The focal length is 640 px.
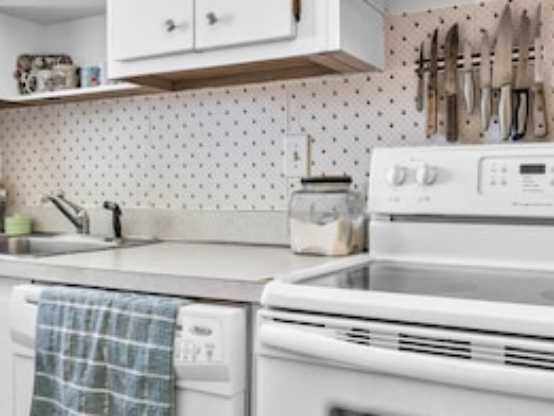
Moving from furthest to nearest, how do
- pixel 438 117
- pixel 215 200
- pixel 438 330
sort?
pixel 215 200, pixel 438 117, pixel 438 330

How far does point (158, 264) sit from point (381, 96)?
0.82 metres

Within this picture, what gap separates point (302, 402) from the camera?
1.15 meters

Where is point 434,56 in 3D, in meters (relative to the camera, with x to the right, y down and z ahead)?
(0.43, -0.42, 1.77)

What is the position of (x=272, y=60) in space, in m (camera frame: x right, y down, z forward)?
(-0.01, -0.40, 1.72)

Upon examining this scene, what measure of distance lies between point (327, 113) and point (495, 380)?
115 cm

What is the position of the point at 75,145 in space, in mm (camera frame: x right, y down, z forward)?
(-797, -247, 2480)

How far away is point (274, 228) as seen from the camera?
2013 millimetres

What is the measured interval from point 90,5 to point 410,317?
181 centimetres

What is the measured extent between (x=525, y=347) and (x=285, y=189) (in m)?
1.14

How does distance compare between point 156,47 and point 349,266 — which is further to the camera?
point 156,47

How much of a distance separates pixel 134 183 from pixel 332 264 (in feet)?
3.55

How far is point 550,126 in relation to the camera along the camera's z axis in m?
1.66

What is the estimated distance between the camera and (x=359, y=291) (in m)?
1.13

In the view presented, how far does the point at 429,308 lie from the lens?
3.38ft

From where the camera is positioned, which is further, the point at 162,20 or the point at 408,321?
the point at 162,20

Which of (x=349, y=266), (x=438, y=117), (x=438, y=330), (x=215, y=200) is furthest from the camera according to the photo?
(x=215, y=200)

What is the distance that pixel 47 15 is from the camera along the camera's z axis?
2.44m

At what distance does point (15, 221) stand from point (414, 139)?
161 cm

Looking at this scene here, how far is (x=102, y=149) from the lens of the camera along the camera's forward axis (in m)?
2.40

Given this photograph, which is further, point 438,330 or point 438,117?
point 438,117

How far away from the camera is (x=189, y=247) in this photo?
200 cm

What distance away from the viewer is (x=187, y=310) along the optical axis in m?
1.31
